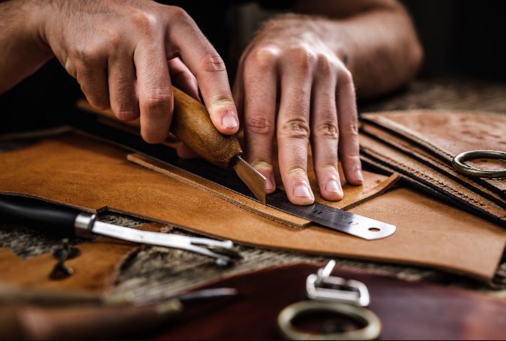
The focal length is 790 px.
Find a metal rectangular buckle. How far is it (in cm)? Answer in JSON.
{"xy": [336, 288], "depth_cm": 45.8}
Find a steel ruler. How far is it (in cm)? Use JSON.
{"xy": [232, 180], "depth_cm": 58.8}
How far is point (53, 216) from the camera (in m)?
0.505
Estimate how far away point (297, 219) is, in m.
0.531
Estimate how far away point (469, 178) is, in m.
0.570
